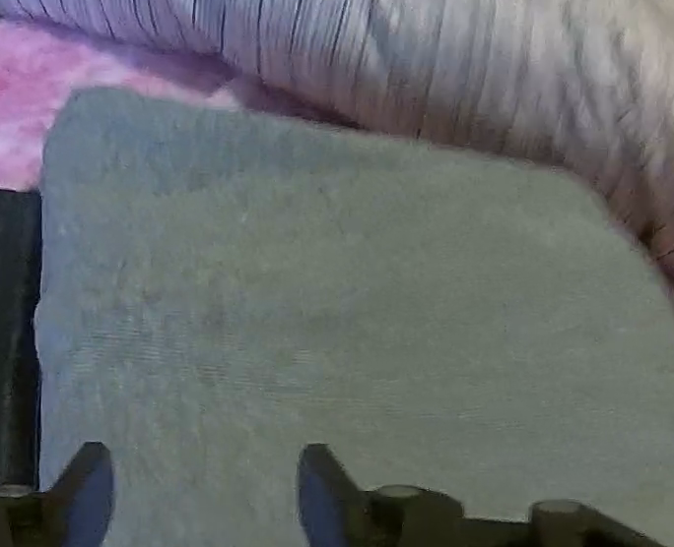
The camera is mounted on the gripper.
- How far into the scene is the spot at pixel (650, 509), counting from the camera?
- ~265 millimetres
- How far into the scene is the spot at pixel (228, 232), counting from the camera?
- ~292 millimetres
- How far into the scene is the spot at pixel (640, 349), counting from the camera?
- ~319 millimetres
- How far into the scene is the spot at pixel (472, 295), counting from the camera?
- ~308 millimetres
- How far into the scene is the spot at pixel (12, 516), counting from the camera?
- ~90 millimetres
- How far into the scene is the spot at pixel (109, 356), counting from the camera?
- ~238 millimetres
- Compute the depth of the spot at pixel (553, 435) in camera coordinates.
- ~274 millimetres
